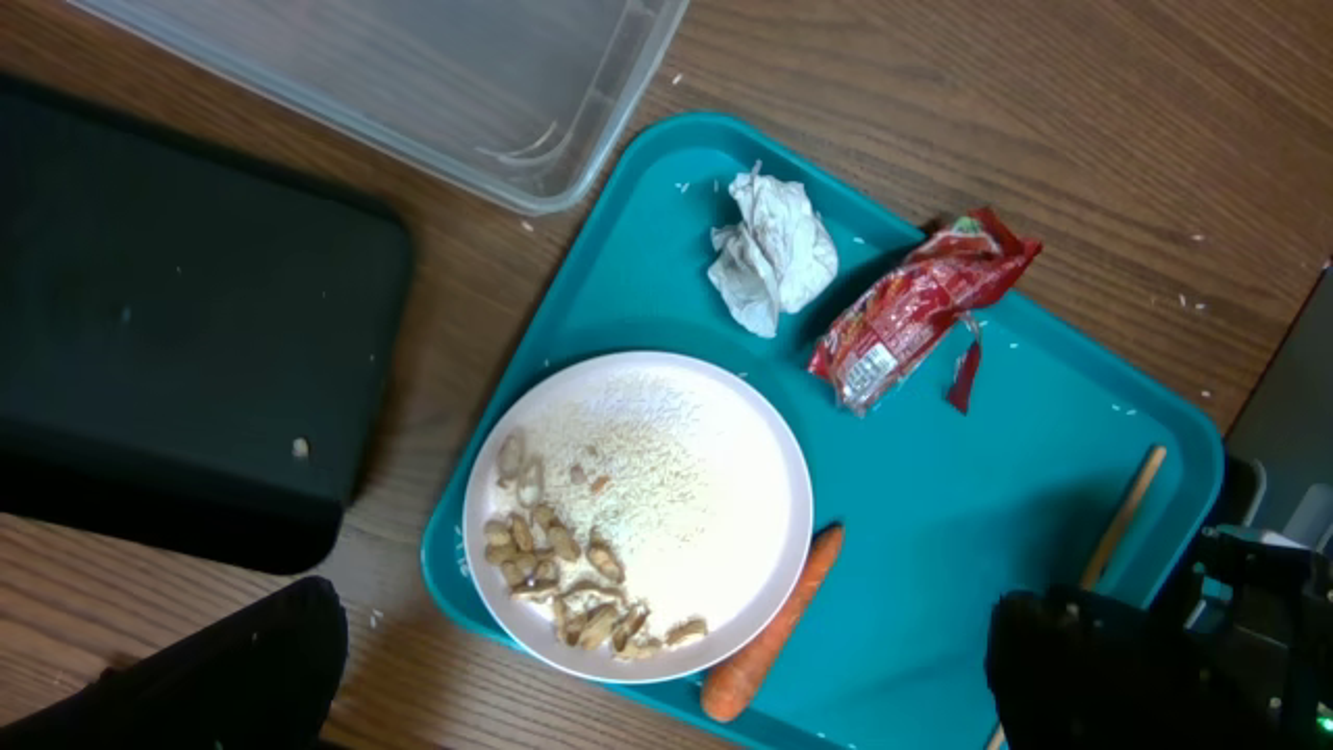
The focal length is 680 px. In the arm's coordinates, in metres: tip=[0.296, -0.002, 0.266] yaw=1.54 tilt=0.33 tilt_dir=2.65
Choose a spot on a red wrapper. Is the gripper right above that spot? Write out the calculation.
Red wrapper: at (954, 273)
Going straight down, the gripper lands at: (590, 365)
Offset right in the image: about 0.186 m
Offset up in the image: about 0.048 m
Image right, in the arm's axes = (cos(yaw), sin(yaw)) = (cos(1.54), sin(1.54)) = (0.031, 1.000)
Image up, in the arm's axes = (-sin(yaw), cos(yaw)) = (-1.000, 0.031)
Move = offset right * image right + offset up * image up = 0.186 * (0.031, 1.000) + 0.048 * (-1.000, 0.031) = (-0.042, 0.187) m
Goal = tip + move = (0.296, -0.002) + (-0.042, 0.187) = (0.254, 0.185) m
Distance to move = sqrt((-0.042)^2 + 0.187^2) = 0.192 m
Lined up (within 0.02 m)? 0.192 >= 0.02, so no
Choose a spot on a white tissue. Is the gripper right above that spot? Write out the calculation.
White tissue: at (775, 267)
Going straight down, the gripper lands at: (590, 365)
Offset right in the image: about 0.088 m
Offset up in the image: about 0.050 m
Image right, in the arm's axes = (cos(yaw), sin(yaw)) = (cos(1.54), sin(1.54)) = (0.031, 1.000)
Image up, in the arm's axes = (-sin(yaw), cos(yaw)) = (-1.000, 0.031)
Move = offset right * image right + offset up * image up = 0.088 * (0.031, 1.000) + 0.050 * (-1.000, 0.031) = (-0.047, 0.090) m
Goal = tip + move = (0.296, -0.002) + (-0.047, 0.090) = (0.249, 0.088) m
Distance to move = sqrt((-0.047)^2 + 0.090^2) = 0.102 m
Lined up (within 0.02 m)? 0.102 >= 0.02, so no
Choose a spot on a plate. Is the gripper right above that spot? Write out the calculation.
Plate: at (746, 448)
Going straight down, the gripper lands at: (590, 365)
Offset right in the image: about 0.085 m
Offset up in the image: about -0.048 m
Image right, in the arm's axes = (cos(yaw), sin(yaw)) = (cos(1.54), sin(1.54)) = (0.031, 1.000)
Image up, in the arm's axes = (-sin(yaw), cos(yaw)) = (-1.000, 0.031)
Move = offset right * image right + offset up * image up = 0.085 * (0.031, 1.000) + (-0.048) * (-1.000, 0.031) = (0.051, 0.084) m
Goal = tip + move = (0.296, -0.002) + (0.051, 0.084) = (0.347, 0.082) m
Distance to move = sqrt(0.051^2 + 0.084^2) = 0.098 m
Lined up (within 0.02 m)? 0.098 >= 0.02, so no
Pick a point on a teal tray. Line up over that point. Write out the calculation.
Teal tray: at (973, 498)
Going straight down, the gripper lands at: (590, 365)
Offset right in the image: about 0.227 m
Offset up in the image: about -0.085 m
Image right, in the arm's axes = (cos(yaw), sin(yaw)) = (cos(1.54), sin(1.54)) = (0.031, 1.000)
Image up, in the arm's axes = (-sin(yaw), cos(yaw)) = (-1.000, 0.031)
Move = offset right * image right + offset up * image up = 0.227 * (0.031, 1.000) + (-0.085) * (-1.000, 0.031) = (0.092, 0.224) m
Goal = tip + move = (0.296, -0.002) + (0.092, 0.224) = (0.388, 0.222) m
Distance to move = sqrt(0.092^2 + 0.224^2) = 0.242 m
Lined up already (within 0.02 m)? 0.242 >= 0.02, so no
